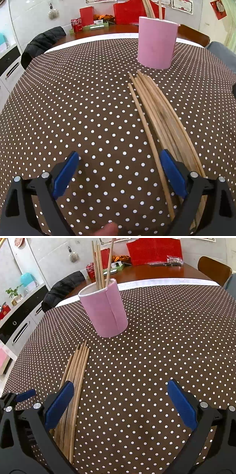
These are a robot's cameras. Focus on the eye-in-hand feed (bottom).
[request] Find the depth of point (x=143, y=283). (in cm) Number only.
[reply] 38.9
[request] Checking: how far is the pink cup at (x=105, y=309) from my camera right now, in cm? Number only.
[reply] 20.0
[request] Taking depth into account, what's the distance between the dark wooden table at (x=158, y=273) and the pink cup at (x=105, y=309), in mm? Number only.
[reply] 475
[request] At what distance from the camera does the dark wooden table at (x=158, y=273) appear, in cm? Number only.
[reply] 45.4
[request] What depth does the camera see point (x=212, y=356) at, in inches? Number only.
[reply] 6.1
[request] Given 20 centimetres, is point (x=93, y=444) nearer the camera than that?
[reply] yes
